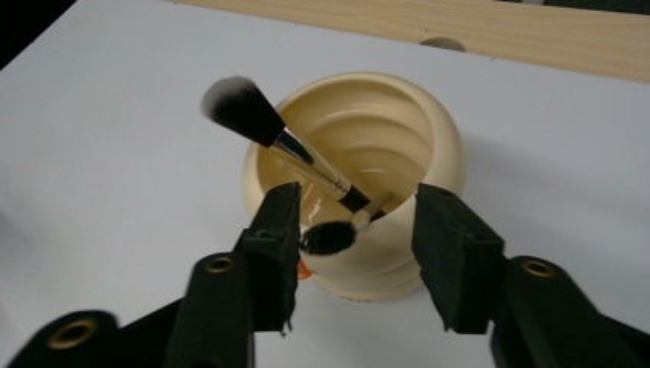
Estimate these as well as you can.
Depth comparison of the point at (17, 273) and the large brush located at (242, 109): the farther is the point at (17, 273).
Depth comparison of the small brush located at (330, 235) and the cream ribbed pot located at (397, 154): the farther is the cream ribbed pot.
Depth comparison of the point at (95, 100) and the point at (126, 310): the farther is the point at (95, 100).
Depth comparison of the point at (629, 121) and the point at (338, 256): the farther is the point at (629, 121).
